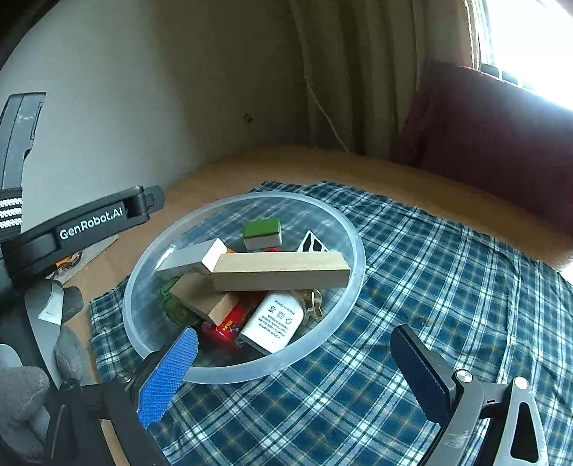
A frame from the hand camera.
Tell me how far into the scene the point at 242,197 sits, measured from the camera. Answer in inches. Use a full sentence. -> From where the picture was taken, the point at 242,197 is about 11.7 inches away.
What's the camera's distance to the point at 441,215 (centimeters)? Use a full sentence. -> The distance from the camera to the point at 441,215 is 26.4 centimeters.
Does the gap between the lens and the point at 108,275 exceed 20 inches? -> no
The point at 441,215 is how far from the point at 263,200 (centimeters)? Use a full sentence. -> From the point at 263,200 to the point at 441,215 it is 23.7 centimeters.
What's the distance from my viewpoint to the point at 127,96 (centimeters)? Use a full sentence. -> The range from the camera to the point at 127,96 is 38.1 centimeters.
